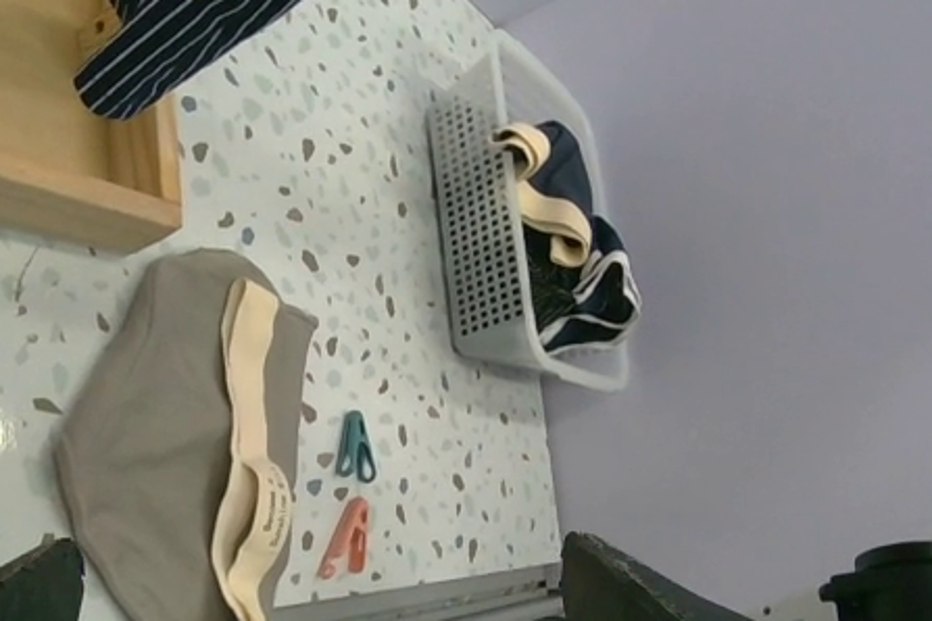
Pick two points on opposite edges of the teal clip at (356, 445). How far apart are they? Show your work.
Physical size ≈ 5.2 cm
Opposite edges: (356, 411), (356, 476)
Size in pixels = 476 − 411 = 65 px
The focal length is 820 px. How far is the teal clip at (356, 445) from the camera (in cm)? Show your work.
Depth = focal length × physical size ÷ size in pixels = 820 × 5.2 ÷ 65 = 65.6 cm
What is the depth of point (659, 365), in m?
0.925
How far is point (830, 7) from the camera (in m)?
0.851
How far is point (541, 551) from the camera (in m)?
0.920
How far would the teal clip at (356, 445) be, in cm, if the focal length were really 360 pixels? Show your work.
Depth = focal length × physical size ÷ size in pixels = 360 × 5.2 ÷ 65 = 28.8 cm
